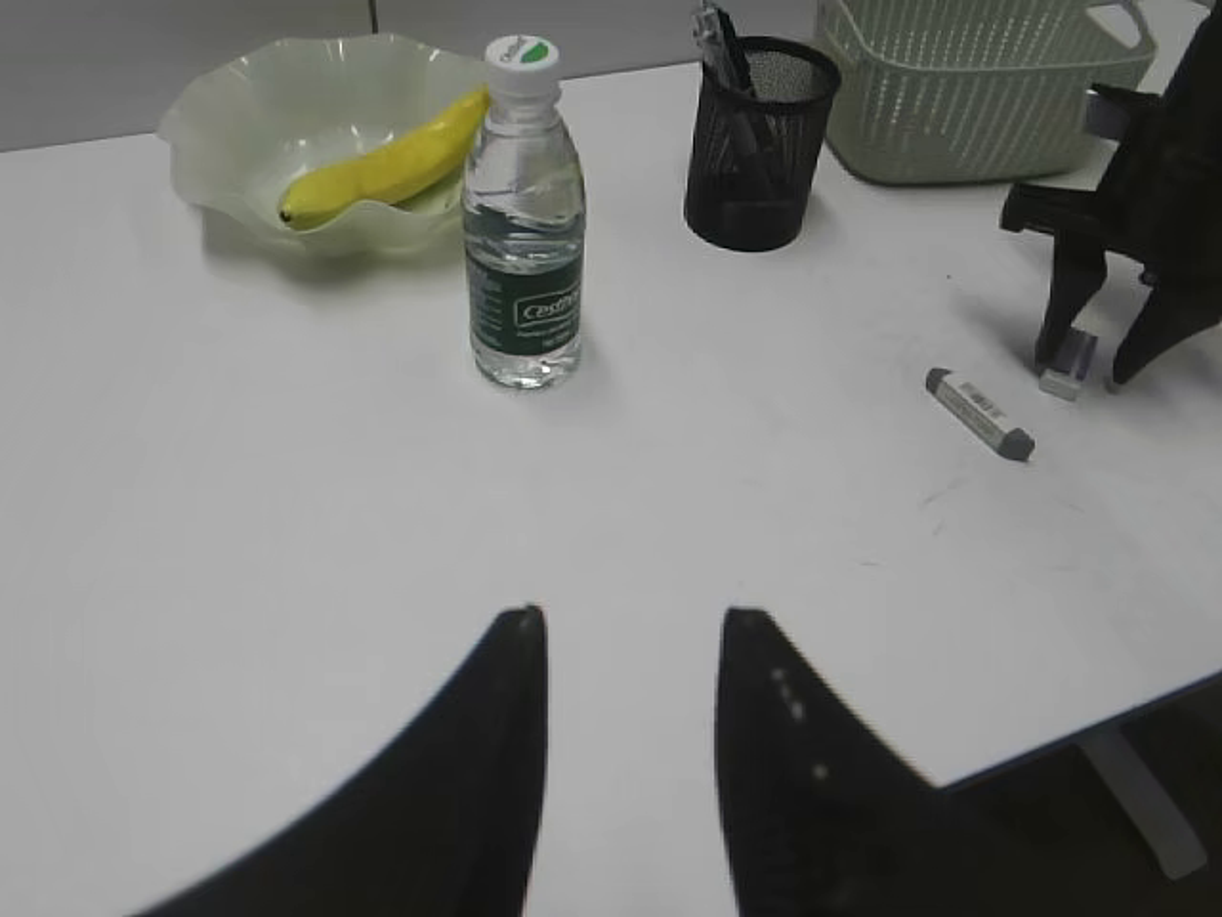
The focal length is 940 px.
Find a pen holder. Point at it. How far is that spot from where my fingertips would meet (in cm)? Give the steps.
Where the fingertips would meet: at (632, 700), depth ~ 12.0 cm
Pen holder: at (757, 142), depth ~ 53.7 cm
Forward = object depth - fingertip depth = 53.7 - 12.0 = 41.7 cm
Right of the fingertips ~ 8.1 cm
Down from the fingertips ~ -19.5 cm
Straight-line distance = sqrt(forward**2 + right**2 + down**2) = sqrt(41.7**2 + 8.1**2 + (-19.5)**2) = 46.7 cm
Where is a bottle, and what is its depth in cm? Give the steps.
Pixel: (524, 190)
Opposite edges: (464, 212), (583, 212)
Size in pixels = 583 - 464 = 119 px
Real size ~ 5.4 cm
Depth = focal length * real size / size in pixels = 940 * 5.4 / 119 = 42.7 cm
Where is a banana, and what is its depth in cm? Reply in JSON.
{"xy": [392, 172], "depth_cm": 56.5}
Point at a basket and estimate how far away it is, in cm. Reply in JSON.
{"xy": [965, 90], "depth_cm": 58.4}
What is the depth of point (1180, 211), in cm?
43.4
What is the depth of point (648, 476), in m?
0.463
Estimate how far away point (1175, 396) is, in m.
0.525
